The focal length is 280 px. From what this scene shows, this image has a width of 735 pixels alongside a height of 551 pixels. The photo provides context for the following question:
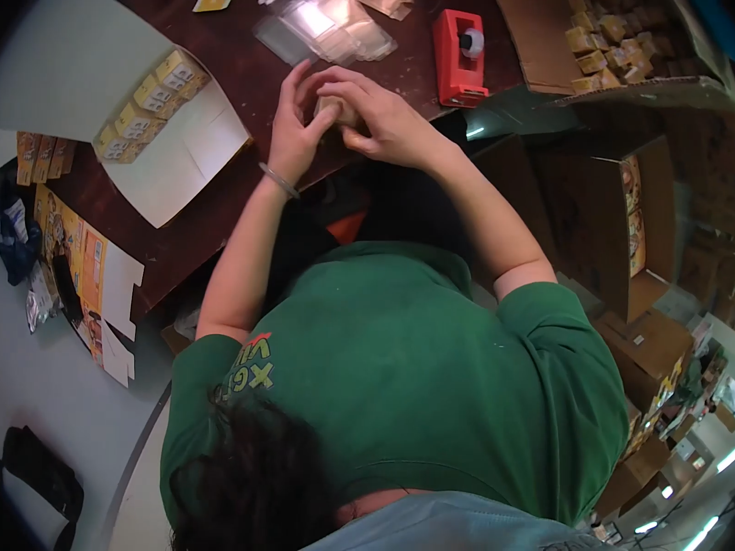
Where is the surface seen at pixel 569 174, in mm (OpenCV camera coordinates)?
(509, -254, 548)

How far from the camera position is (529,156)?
584 millimetres

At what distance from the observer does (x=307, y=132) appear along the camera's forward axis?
0.904 ft

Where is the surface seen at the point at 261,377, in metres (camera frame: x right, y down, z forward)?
(-0.087, 0.084, 0.210)

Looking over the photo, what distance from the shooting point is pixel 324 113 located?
271mm

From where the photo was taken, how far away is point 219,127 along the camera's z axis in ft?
1.11

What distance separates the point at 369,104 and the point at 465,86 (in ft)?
0.51

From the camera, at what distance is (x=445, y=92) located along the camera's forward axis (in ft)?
1.09

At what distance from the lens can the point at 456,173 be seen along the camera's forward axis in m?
0.29

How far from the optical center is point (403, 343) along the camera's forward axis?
0.22 m

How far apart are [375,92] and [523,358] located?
0.29 meters

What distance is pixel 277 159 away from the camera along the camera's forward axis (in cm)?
29.1

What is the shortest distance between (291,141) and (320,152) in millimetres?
122

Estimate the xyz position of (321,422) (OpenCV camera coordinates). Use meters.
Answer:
(-0.033, 0.104, 0.178)

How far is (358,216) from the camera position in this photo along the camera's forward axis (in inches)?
22.30
